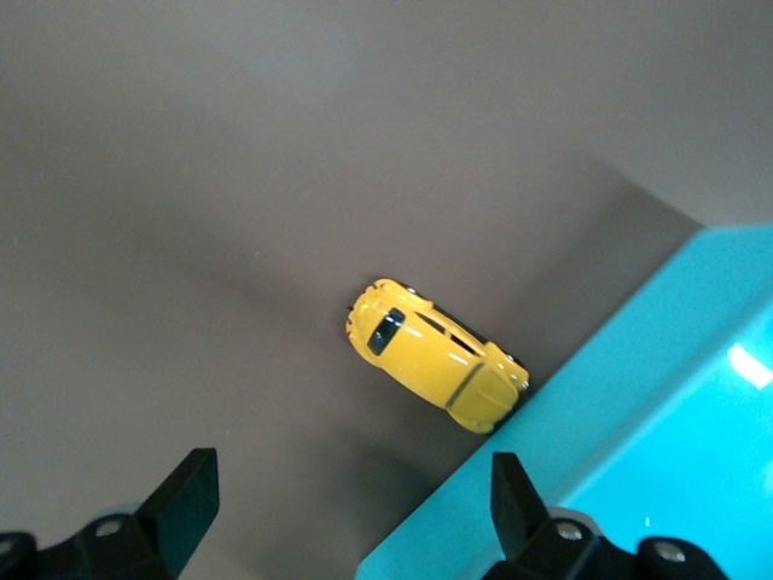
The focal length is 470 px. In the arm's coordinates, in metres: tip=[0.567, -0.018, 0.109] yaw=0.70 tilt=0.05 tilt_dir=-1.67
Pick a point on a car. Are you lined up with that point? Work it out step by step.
Car: at (435, 371)
Spot straight below the gripper: (376, 363)
Offset right in the picture ≈ 0.032 m
Offset up in the picture ≈ 0.004 m
Picture right, in the arm's axes = (cos(yaw), sin(yaw)) = (cos(0.70), sin(0.70)) = (0.765, 0.644)
Picture up, in the arm's axes = (-sin(yaw), cos(yaw)) = (-0.644, 0.765)
Move = offset right · picture right + offset up · picture up = 0.032 · (0.765, 0.644) + 0.004 · (-0.644, 0.765) = (0.022, 0.024) m
Target = tip + move = (0.567, -0.018) + (0.022, 0.024) = (0.589, 0.006) m
Distance to move = √(0.022² + 0.024²) = 0.033 m
Lined up (within 0.02 m)? 0.033 ≥ 0.02, so no
